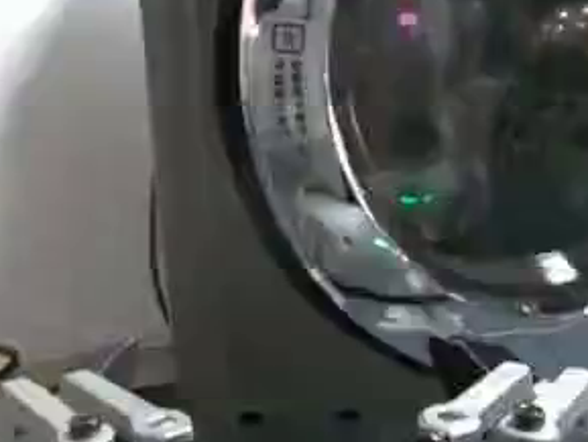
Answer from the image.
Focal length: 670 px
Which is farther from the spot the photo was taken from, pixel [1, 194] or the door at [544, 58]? That's pixel [1, 194].
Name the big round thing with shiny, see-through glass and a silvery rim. A front-loading washer or dryer door
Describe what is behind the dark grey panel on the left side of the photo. A plain, pale wall or surface
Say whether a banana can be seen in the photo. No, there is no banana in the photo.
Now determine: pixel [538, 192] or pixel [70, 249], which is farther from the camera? Pixel [70, 249], I'd say.
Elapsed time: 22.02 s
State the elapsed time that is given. The elapsed time is 22.02 s.
